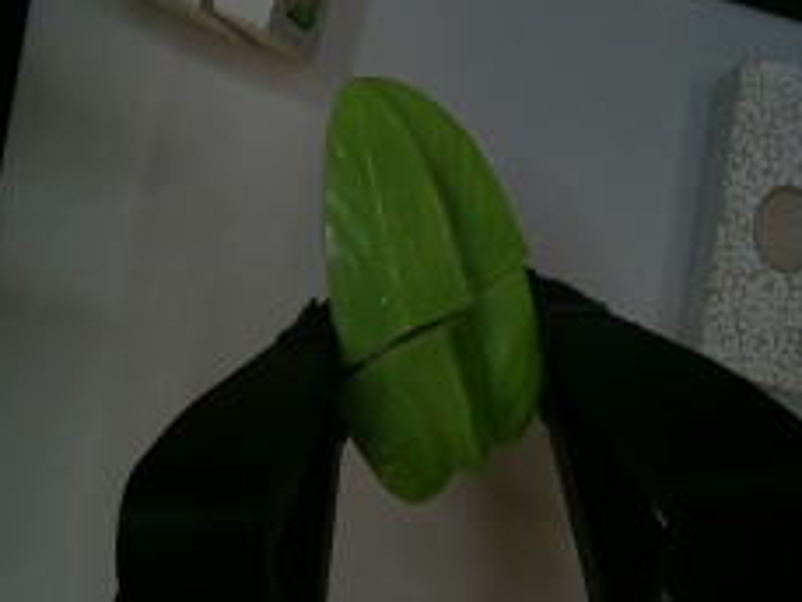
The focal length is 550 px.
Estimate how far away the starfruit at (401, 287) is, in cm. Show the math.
Real size ~ 4.0 cm
Opposite edges: (331, 296), (523, 274)
Apparent size = sqrt((523 - 331)**2 + (296 - 274)**2) = 193 px
Distance = focal length * real size / apparent size = 550 * 4.0 / 193 = 11.4 cm
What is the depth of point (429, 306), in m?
0.105
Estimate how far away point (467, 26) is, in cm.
19.8
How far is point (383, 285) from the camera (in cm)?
10.6
